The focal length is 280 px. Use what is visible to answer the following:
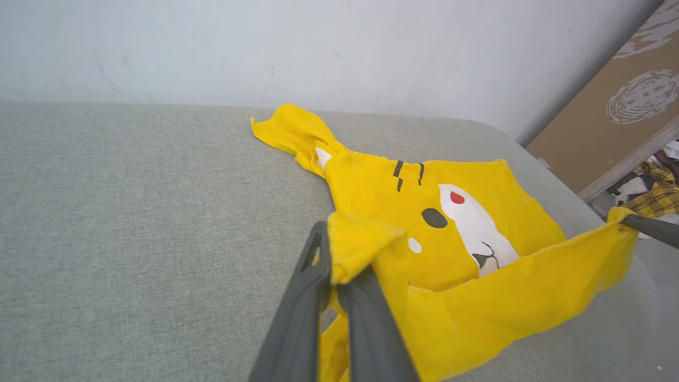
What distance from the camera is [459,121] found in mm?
608

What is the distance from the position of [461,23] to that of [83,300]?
743 millimetres

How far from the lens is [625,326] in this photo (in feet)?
1.154

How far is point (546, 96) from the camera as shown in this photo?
938mm

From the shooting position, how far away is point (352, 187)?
293 millimetres

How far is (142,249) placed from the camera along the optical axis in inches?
8.46

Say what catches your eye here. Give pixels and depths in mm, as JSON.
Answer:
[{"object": "brown board", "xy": [621, 110], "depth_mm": 806}, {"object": "pale wall", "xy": [322, 43], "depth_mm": 515}]

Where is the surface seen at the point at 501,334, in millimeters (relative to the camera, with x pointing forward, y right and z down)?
(243, 143, 127)

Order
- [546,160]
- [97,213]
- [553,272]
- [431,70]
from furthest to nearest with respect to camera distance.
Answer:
[546,160] > [431,70] > [553,272] > [97,213]

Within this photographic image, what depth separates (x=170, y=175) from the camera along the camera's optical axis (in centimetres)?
27.2

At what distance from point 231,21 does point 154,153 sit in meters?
0.271

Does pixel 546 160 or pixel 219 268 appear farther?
pixel 546 160

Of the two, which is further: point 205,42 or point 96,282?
point 205,42

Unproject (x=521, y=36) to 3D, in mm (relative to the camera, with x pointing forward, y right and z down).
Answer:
(686, 467, -396)

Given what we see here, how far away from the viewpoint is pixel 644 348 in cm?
34.5

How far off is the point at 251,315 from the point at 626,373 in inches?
17.54

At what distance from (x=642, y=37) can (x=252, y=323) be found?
1201 mm

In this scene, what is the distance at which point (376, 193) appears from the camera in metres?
0.305
